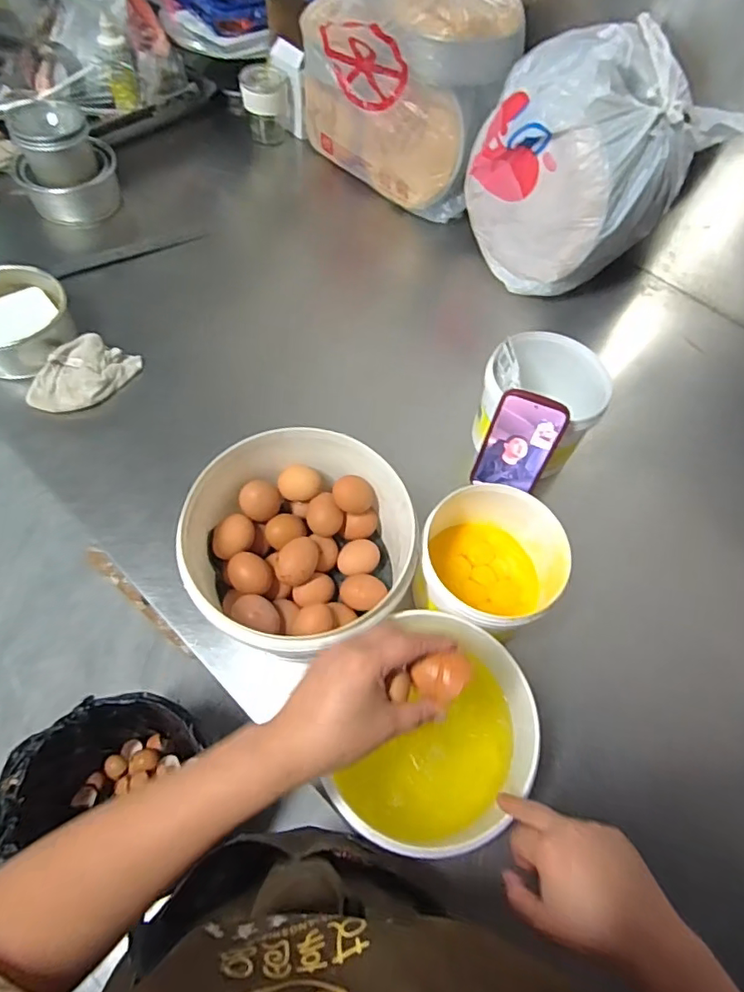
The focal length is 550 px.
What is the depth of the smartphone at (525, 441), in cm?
67.9
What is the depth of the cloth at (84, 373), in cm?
77.2
